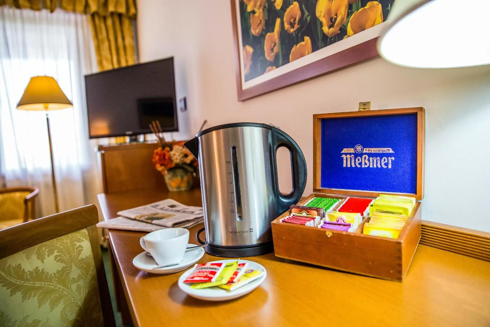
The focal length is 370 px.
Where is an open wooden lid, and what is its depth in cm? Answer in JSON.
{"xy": [370, 152], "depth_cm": 75.4}
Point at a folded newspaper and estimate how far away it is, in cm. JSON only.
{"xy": [166, 214], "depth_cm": 104.0}
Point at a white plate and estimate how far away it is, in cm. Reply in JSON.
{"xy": [220, 291], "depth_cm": 54.3}
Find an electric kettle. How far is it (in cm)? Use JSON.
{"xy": [243, 185], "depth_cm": 68.5}
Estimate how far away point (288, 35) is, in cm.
99.2
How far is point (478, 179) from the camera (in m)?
0.645
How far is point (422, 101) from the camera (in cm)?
70.6
